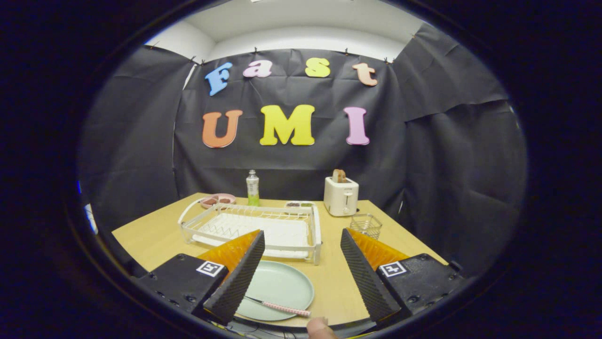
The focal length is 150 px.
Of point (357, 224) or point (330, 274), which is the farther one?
point (357, 224)

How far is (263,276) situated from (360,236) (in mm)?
269

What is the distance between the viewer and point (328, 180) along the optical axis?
765mm

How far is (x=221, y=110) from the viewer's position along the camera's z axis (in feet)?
2.875

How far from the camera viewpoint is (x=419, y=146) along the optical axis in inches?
31.19

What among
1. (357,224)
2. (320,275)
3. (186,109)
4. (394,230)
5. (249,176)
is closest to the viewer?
(320,275)

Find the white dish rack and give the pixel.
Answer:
(254,226)

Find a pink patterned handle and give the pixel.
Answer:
[284, 309]

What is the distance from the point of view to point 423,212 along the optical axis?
0.712 meters

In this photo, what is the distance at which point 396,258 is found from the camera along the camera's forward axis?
0.077 m

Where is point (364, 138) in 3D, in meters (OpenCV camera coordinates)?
(0.404, -0.271, 0.954)

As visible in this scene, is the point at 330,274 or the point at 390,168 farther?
the point at 390,168

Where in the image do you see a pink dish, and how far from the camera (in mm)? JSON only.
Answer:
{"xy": [217, 198], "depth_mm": 726}

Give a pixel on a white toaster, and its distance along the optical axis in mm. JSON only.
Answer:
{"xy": [342, 197], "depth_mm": 629}

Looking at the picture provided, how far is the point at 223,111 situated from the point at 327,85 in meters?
0.779

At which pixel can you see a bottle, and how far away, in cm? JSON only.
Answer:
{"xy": [253, 188], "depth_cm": 69.0}

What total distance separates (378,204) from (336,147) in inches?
22.67

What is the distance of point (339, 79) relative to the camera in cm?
92.3

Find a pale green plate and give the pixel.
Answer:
(277, 287)

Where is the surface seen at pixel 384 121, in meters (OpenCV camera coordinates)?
(0.580, -0.432, 0.950)

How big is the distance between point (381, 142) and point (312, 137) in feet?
1.614

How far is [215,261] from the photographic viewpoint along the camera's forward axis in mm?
74

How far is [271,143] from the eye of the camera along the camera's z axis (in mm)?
940
